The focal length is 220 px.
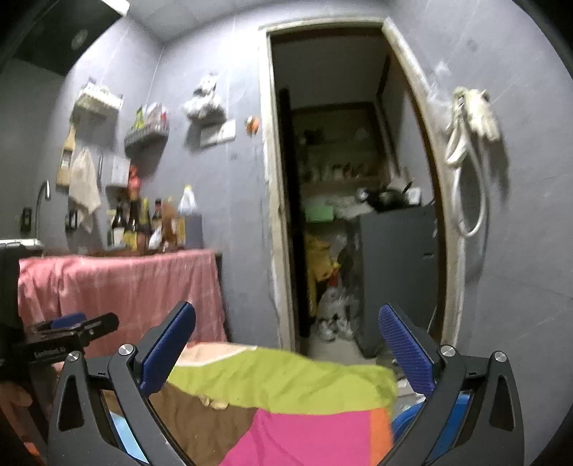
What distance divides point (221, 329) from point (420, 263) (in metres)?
1.040

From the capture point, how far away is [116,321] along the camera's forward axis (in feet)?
0.517

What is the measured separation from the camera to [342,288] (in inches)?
65.89

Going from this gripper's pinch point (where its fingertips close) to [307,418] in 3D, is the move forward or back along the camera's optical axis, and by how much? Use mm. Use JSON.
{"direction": "forward", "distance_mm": 107}

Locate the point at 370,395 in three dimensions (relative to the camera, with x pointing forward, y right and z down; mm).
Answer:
(249, 128, 233)

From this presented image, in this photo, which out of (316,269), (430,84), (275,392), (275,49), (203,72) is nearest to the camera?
(275,392)

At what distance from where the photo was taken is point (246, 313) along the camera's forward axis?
838 mm

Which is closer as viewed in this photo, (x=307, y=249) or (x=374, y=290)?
(x=374, y=290)

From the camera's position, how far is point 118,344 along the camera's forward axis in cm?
33.3

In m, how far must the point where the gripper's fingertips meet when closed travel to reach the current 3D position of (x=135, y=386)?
0.097

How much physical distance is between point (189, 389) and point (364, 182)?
80.94 inches

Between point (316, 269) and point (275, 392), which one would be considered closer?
point (275, 392)

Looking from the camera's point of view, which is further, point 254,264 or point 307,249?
point 307,249

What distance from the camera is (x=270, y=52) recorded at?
2.742ft

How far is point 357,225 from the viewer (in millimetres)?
1152

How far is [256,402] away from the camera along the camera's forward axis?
28.5 cm

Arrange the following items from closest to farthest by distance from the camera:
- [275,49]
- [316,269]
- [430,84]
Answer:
[430,84]
[275,49]
[316,269]

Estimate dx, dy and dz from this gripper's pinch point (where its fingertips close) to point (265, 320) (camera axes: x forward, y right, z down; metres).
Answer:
(0.698, -0.073, 0.284)

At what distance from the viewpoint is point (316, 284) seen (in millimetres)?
1750

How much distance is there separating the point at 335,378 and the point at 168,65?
173.1cm

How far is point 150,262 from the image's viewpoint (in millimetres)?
470

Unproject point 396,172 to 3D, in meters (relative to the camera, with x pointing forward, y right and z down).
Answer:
(1.722, 1.003, -0.595)

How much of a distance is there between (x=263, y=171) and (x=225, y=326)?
2.129ft

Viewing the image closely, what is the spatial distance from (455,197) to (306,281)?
44.82 inches

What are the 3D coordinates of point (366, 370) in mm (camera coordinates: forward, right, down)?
(332, 150, 240)

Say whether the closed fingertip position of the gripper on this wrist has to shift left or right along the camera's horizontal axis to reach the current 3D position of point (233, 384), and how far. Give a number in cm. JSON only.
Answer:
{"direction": "left", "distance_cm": 9.5}

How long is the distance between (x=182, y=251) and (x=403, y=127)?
1666 millimetres
